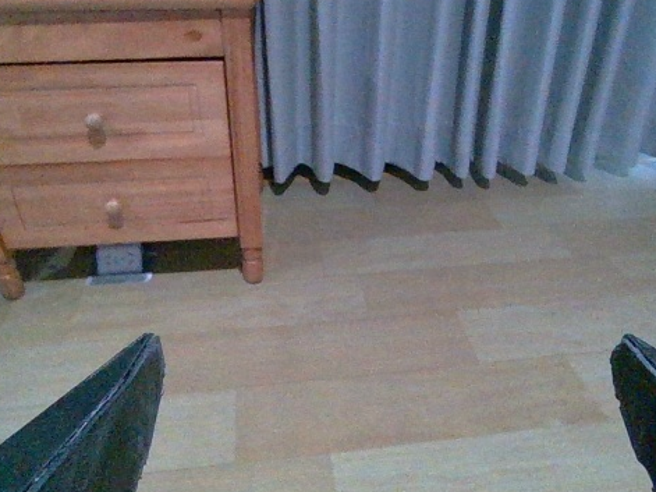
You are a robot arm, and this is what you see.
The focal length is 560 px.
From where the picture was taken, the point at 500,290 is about 41.1 in away.
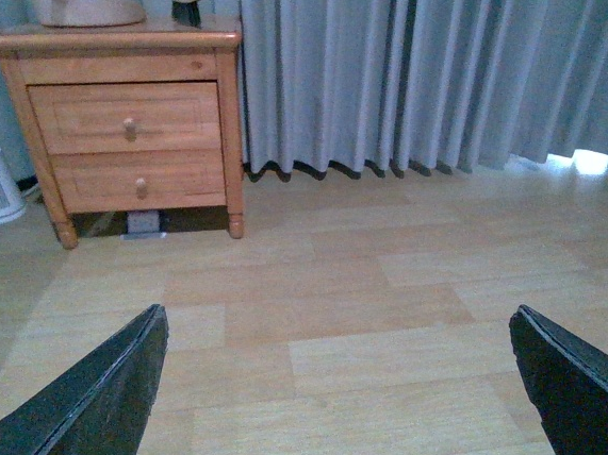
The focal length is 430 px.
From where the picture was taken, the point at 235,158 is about 41.3 in away.
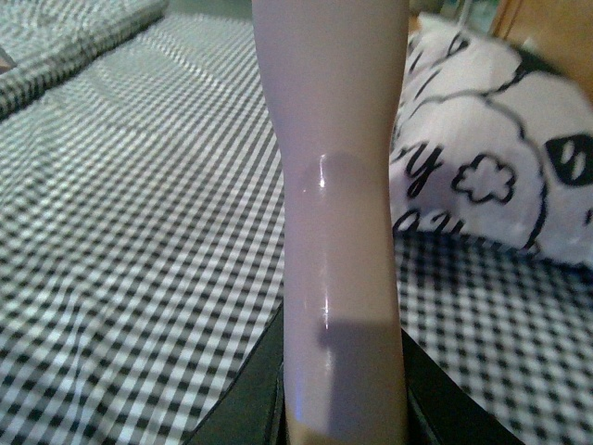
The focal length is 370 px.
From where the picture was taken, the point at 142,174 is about 23.9 in away.
